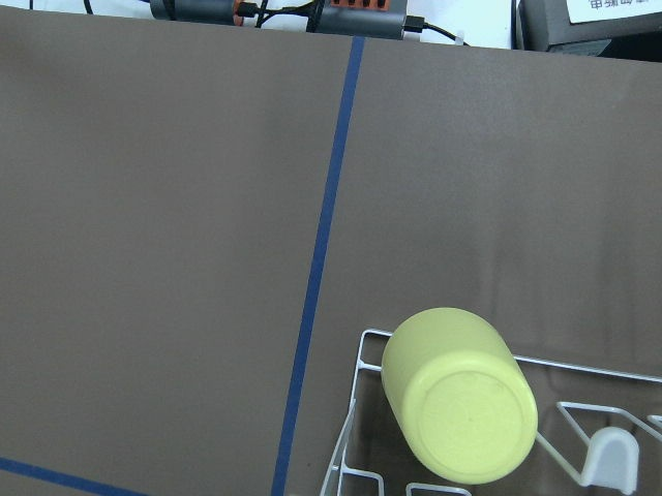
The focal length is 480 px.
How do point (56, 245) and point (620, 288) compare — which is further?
point (56, 245)

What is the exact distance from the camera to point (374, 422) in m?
0.36

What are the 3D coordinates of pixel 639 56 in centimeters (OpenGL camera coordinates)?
(27.6, 17.1, -42.8)

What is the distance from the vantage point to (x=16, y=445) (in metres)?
0.40

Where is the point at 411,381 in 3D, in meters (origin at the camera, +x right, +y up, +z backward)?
(0.034, -0.059, -0.209)

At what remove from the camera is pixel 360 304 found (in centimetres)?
37.4

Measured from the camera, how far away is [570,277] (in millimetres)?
354

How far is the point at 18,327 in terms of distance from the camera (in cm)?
41.3

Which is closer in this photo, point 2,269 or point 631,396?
point 631,396

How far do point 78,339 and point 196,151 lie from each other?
0.617 feet

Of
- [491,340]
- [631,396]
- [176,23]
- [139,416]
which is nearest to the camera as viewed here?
[491,340]

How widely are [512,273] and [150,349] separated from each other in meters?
0.29

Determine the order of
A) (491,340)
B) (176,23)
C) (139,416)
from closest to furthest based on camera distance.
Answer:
(491,340) → (139,416) → (176,23)

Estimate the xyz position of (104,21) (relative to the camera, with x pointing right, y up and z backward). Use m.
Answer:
(-0.204, 0.203, -0.428)

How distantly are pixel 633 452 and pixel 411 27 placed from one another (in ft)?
1.34

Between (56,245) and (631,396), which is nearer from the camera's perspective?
(631,396)

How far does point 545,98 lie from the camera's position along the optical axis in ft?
1.21

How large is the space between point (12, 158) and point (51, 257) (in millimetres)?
100

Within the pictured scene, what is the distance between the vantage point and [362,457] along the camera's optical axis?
0.36 m

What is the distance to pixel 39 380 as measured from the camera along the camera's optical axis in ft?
1.33

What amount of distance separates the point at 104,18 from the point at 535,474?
1.698 ft

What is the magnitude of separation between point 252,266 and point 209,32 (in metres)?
0.21

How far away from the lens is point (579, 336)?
13.76 inches
